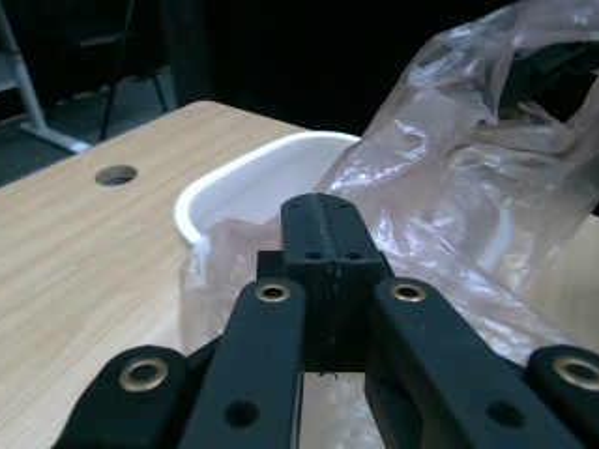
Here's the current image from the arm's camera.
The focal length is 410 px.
Would the surface at x=508, y=206 be farther from the viewpoint than the surface at x=130, y=206? (Y/N) -> N
Would the surface at x=98, y=163 be farther from the viewpoint than the surface at x=12, y=103? (Y/N) -> N
Would the surface at x=122, y=386 be farther from the viewpoint than the surface at x=541, y=126? (Y/N) -> N
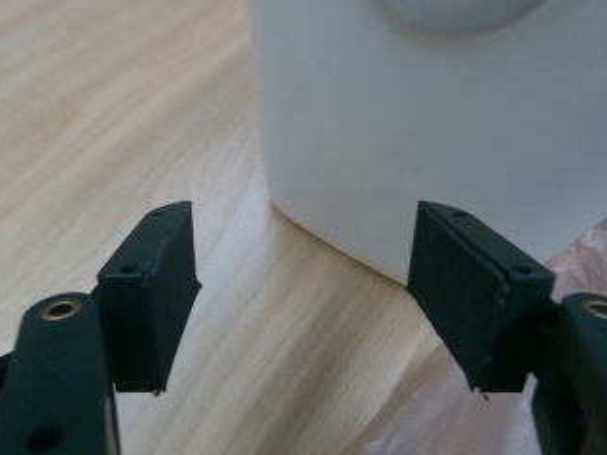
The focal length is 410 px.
Would the surface at x=342, y=431 be farther from the viewpoint than the surface at x=213, y=126? (Y/N) -> N
Would the surface at x=442, y=268 be farther from the viewpoint than the surface at x=551, y=260? (Y/N) -> N
Would the surface at x=245, y=226 be farther from the viewpoint than the surface at x=420, y=359? (Y/N) -> Y
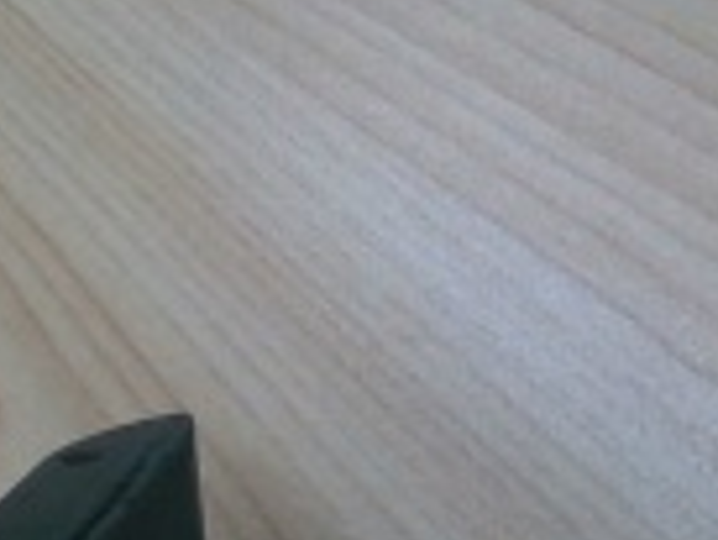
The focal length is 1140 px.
Would the surface at x=186, y=165 be farther from the viewpoint than the surface at x=479, y=532? (Y/N) -> Y
